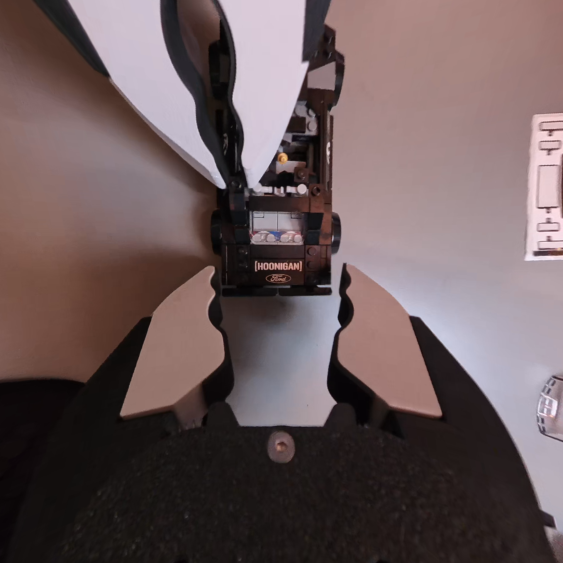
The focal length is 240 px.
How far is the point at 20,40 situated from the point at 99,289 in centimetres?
15.8

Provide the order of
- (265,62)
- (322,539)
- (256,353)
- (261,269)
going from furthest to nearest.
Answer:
1. (256,353)
2. (261,269)
3. (265,62)
4. (322,539)

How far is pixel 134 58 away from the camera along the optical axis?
72mm

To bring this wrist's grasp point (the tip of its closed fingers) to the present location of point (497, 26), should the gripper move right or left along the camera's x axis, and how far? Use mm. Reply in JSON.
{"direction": "right", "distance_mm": 155}

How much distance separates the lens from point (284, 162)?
134 mm

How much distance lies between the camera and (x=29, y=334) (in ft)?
0.504

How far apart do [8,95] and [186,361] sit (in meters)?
0.209

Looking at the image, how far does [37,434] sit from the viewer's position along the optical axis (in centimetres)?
13.9

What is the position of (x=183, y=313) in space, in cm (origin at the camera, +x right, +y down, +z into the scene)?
(-3.8, 1.2, 9.1)

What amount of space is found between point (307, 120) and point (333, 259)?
86mm

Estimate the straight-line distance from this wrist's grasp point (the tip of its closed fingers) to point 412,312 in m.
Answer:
0.108

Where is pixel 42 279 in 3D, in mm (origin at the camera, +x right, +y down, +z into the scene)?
(-155, -1, 153)

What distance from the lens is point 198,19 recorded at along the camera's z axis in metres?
0.152

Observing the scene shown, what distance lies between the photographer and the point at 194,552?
0.037 m

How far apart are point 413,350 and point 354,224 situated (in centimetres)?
11.3

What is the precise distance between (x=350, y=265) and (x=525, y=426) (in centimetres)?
21.3

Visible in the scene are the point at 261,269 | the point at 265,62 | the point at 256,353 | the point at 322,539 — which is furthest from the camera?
the point at 256,353

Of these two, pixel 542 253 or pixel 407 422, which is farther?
pixel 542 253

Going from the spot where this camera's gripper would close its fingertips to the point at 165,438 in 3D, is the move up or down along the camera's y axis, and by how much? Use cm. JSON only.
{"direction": "down", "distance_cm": 4.2}

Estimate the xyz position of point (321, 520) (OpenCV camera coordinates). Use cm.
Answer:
(0.7, 4.1, 4.0)

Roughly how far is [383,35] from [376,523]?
0.819 feet

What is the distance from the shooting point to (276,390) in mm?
171

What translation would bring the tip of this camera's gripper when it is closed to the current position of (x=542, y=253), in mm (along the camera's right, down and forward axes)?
(200, -13, 36)

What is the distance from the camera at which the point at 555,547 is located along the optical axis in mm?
198

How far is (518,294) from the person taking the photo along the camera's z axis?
0.600ft

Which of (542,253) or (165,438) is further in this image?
(542,253)
